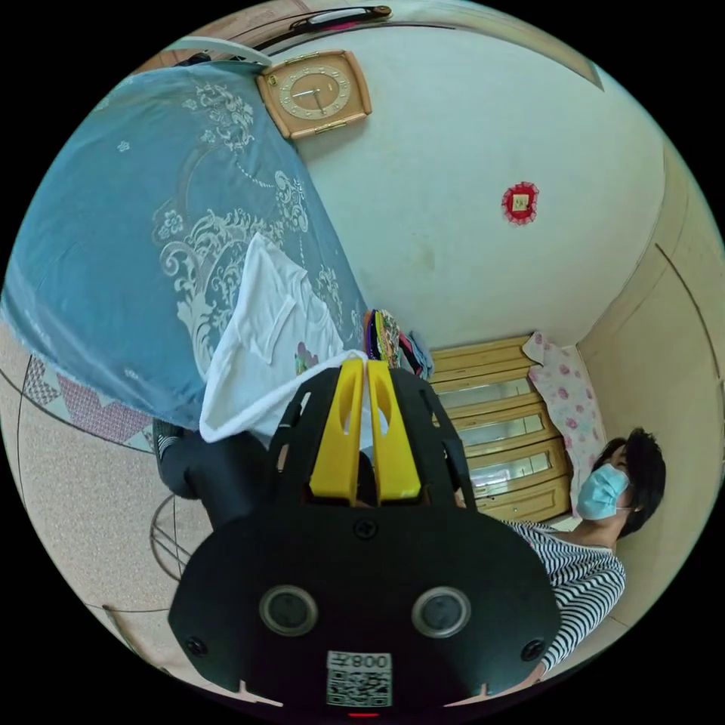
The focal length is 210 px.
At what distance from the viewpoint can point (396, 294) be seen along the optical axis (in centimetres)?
238.1

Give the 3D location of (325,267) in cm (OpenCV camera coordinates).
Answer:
(-26.8, -67.9, 132.1)

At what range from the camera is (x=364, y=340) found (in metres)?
2.09

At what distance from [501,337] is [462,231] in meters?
2.25

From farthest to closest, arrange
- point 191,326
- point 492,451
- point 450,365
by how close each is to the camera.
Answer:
point 450,365, point 492,451, point 191,326

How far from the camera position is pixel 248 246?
601 mm

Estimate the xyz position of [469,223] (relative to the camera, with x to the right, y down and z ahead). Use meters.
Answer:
(0.954, -1.324, 1.522)

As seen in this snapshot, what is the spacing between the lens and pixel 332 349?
123.1cm

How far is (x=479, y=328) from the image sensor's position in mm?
3003

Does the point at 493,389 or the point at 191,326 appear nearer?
the point at 191,326

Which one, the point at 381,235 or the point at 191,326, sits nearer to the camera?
the point at 191,326

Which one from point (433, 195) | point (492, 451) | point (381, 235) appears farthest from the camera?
point (492, 451)

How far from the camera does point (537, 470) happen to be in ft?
7.30

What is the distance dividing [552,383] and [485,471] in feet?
5.68

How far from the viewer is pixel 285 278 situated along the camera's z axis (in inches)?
32.61

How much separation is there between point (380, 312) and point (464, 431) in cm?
214.5

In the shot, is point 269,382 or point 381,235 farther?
point 381,235

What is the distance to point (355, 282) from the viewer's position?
6.790 ft

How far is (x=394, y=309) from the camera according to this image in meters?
2.63

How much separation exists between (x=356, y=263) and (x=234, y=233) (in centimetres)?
160.6

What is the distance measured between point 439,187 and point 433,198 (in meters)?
0.11

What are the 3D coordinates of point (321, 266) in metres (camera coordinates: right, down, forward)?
(-0.280, -0.654, 1.258)

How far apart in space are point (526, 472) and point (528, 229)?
3.08m
